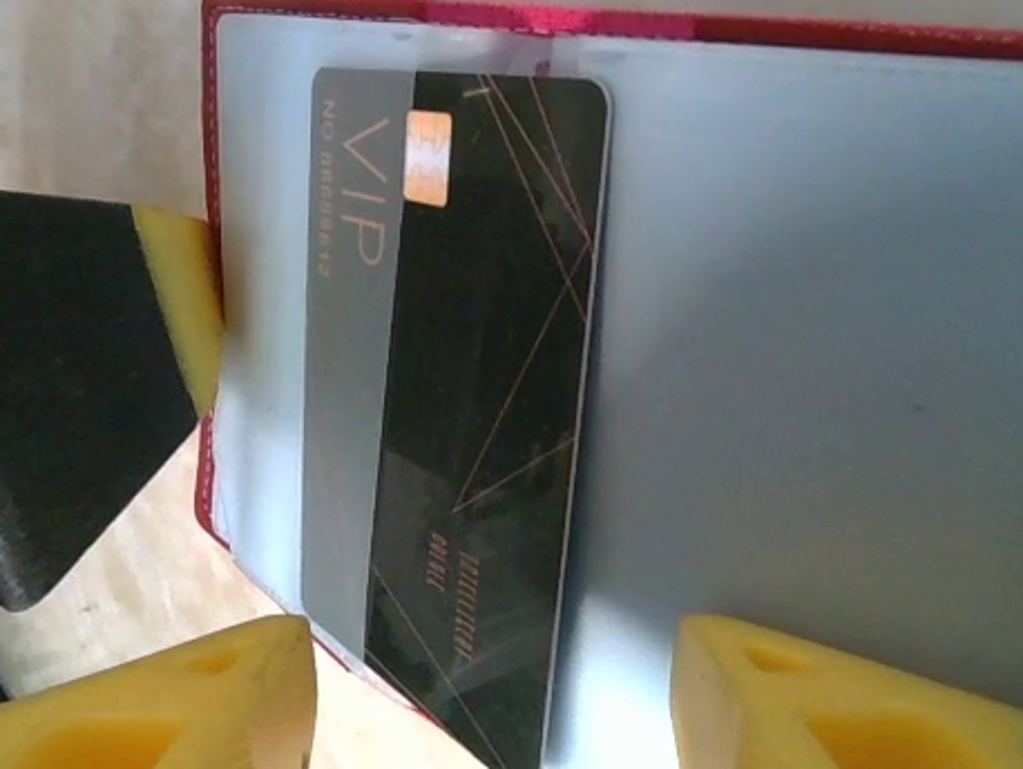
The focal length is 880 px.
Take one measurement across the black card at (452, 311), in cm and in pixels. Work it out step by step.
Actual size ~ 8.6 cm
Endpoints: (436, 719), (462, 74)
Size in the image = sqrt((462 - 436)**2 + (719 - 74)**2) = 646 px
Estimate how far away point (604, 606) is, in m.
0.100
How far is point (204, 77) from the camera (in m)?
0.152
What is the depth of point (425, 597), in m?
0.120
